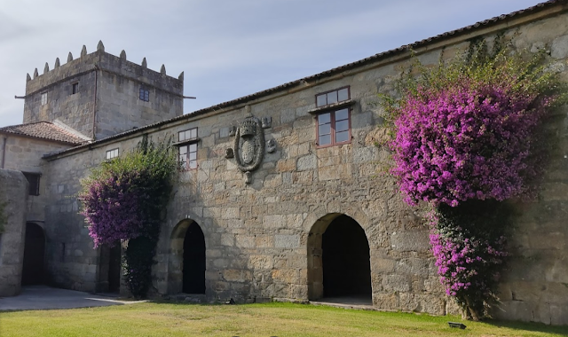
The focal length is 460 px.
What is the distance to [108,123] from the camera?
20.8 meters

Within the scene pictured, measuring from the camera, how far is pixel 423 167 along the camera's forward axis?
23.3ft

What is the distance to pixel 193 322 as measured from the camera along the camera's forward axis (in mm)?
7359

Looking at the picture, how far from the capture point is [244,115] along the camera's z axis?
36.6 feet

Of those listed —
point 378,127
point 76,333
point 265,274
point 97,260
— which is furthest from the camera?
point 97,260

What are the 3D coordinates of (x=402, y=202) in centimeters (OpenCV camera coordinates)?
(209, 60, 816)

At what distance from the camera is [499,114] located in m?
6.62

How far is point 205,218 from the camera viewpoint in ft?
38.2

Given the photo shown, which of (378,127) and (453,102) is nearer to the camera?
(453,102)

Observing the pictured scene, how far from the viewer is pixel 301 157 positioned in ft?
32.1

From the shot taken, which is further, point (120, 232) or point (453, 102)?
point (120, 232)

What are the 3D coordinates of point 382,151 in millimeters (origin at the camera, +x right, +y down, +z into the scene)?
(1805, -318, 8523)

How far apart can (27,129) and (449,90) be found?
55.1 ft

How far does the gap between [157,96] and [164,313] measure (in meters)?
16.1

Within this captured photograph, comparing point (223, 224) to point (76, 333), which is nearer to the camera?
point (76, 333)

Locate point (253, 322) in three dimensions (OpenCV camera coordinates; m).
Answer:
(-0.48, 2.40, 7.22)

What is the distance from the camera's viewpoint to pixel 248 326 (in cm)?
679

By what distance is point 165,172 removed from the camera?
12711mm

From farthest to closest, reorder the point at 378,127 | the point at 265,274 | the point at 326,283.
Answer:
the point at 326,283 → the point at 265,274 → the point at 378,127

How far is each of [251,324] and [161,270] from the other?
6.13 meters

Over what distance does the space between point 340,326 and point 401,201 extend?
259cm

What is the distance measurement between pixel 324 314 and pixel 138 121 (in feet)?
54.5

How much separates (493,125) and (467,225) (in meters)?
1.53
